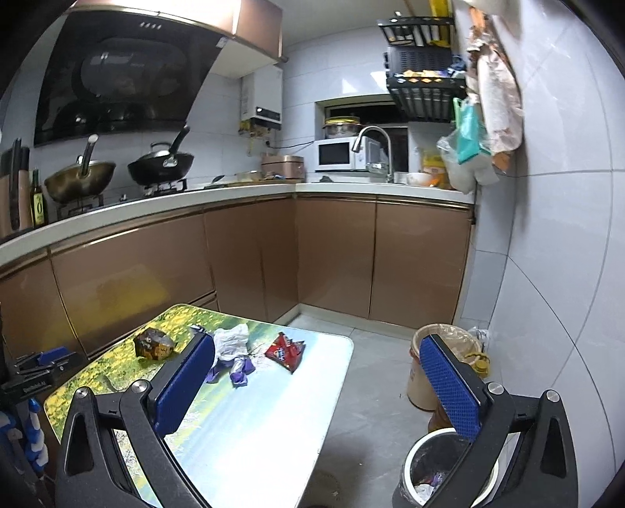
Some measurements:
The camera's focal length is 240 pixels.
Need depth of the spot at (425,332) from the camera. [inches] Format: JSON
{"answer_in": 33.6}
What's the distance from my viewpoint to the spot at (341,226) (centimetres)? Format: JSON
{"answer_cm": 119.9}
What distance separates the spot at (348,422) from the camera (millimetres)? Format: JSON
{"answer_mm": 755}
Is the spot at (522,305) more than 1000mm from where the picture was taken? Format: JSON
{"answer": false}
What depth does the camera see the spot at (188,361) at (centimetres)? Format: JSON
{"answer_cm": 8.1}
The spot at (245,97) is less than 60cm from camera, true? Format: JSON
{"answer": false}
